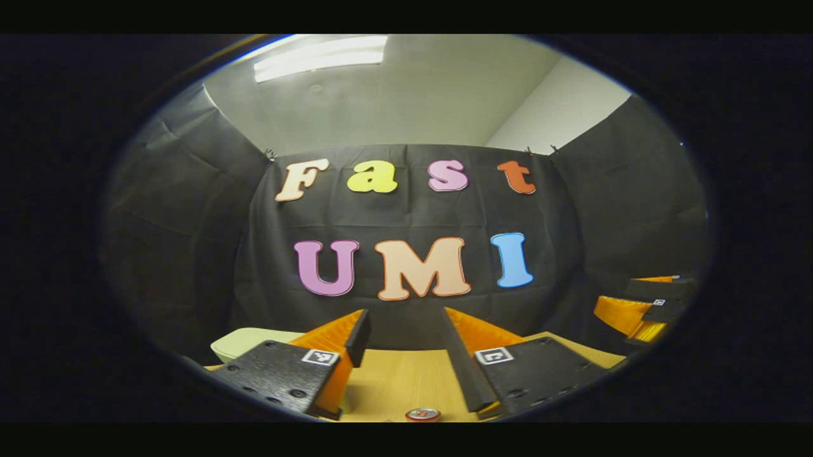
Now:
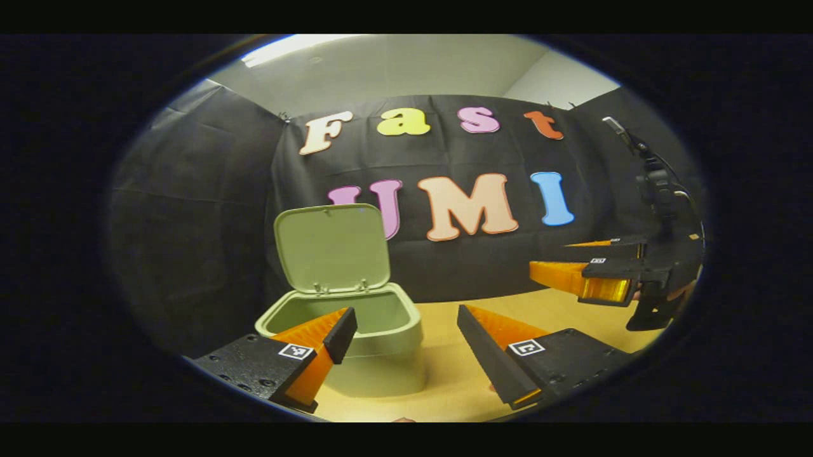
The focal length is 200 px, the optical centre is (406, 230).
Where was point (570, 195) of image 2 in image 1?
[531, 256]
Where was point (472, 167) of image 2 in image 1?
[431, 230]
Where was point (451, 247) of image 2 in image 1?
[401, 306]
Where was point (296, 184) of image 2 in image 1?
[268, 229]
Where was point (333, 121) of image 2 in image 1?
[310, 168]
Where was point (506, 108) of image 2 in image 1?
[480, 159]
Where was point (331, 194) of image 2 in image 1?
[297, 246]
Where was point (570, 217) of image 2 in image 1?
[529, 278]
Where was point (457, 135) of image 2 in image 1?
[423, 193]
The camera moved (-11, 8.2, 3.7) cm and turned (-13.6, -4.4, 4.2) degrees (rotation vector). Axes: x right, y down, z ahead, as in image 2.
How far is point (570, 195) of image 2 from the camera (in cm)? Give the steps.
In image 1: (531, 256)
Lens distortion: too large to triangulate
Depth by eye ≈ 62.8 cm
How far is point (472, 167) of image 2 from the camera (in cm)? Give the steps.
In image 1: (431, 230)
Lens distortion: too large to triangulate
Depth by eye ≈ 72.1 cm
